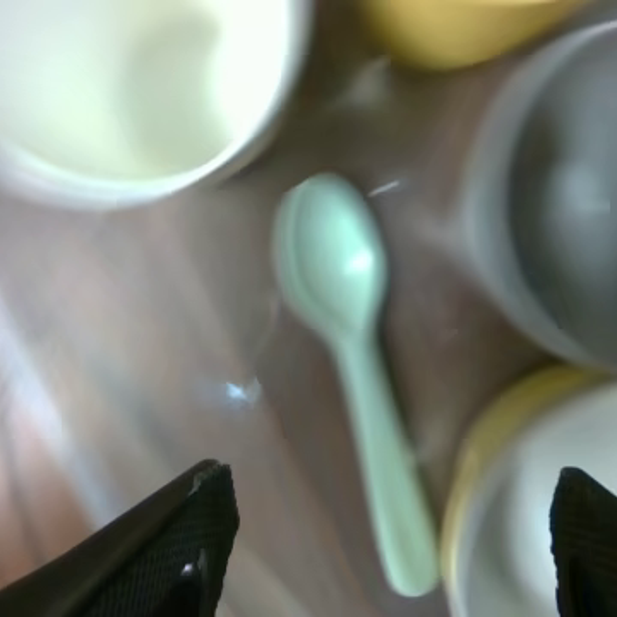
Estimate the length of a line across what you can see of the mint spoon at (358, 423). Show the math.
True span ≈ 15.6 cm
Edge pixels: (315, 177), (386, 576)
Apparent span = √((386 - 315)² + (576 - 177)²) = 405 px
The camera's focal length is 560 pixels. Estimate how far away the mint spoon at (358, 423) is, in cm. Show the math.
Distance = focal length · true span / apparent span = 560 · 15.6 / 405 = 21.6 cm
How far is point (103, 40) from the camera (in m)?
0.173
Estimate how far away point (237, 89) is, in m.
0.183
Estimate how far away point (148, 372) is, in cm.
20.2
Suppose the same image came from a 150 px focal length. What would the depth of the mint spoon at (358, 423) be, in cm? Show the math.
Distance = focal length · true span / apparent span = 150 · 15.6 / 405 = 5.8 cm
